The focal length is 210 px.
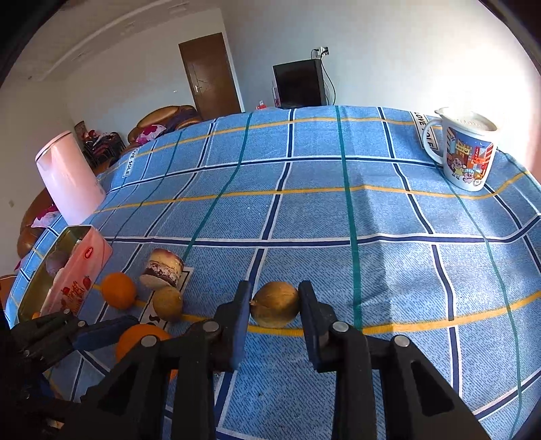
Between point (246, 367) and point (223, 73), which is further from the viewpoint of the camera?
point (223, 73)

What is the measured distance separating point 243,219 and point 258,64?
10.117 ft

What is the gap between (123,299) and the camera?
145 millimetres

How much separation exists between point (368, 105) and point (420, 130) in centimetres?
111.2

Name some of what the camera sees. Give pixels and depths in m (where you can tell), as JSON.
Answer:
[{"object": "cartoon mug", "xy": [468, 155]}, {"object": "table", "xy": [338, 210], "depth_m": 0.197}, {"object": "tin", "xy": [50, 277]}, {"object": "kiwi", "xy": [275, 305], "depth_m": 0.103}]

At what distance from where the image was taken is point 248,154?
1.013 ft

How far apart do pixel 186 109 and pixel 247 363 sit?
3876 mm

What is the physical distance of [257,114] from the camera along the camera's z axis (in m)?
0.330

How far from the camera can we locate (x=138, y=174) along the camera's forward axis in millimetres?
376

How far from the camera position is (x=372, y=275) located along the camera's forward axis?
13.6cm

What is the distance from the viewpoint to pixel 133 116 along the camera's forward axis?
113.85 inches

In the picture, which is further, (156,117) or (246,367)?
(156,117)

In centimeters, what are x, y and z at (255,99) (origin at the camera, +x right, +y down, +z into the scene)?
(-29.9, -224.8, 297.7)

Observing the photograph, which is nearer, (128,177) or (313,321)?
(313,321)

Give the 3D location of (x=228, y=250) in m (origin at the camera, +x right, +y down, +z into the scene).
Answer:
(-0.041, 0.016, 0.187)

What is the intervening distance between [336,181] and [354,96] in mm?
1339

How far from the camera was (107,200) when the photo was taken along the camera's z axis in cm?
37.0

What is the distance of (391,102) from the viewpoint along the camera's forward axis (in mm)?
881
